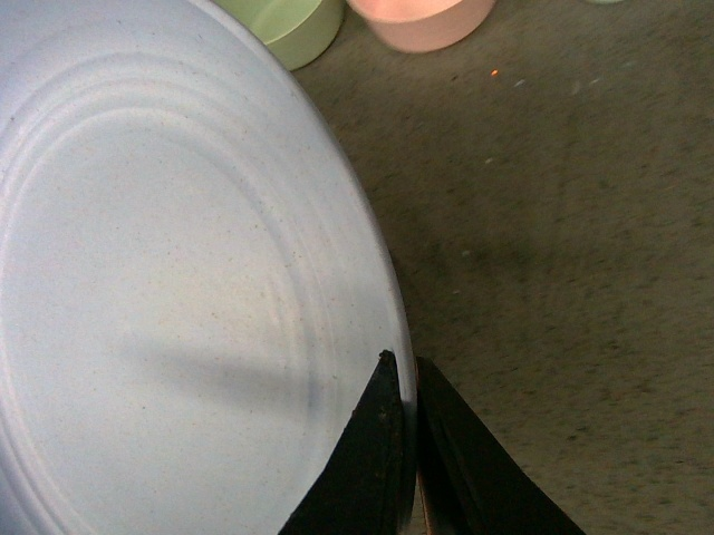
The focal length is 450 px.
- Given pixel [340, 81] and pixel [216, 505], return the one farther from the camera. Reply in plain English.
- Pixel [340, 81], it's more distant.
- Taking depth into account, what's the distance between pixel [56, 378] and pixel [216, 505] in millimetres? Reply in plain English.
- It comes to 85 mm.
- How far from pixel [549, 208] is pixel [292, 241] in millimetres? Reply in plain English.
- About 187 mm, straight-line.
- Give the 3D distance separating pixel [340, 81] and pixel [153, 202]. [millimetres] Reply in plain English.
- Around 239 mm, point to point.
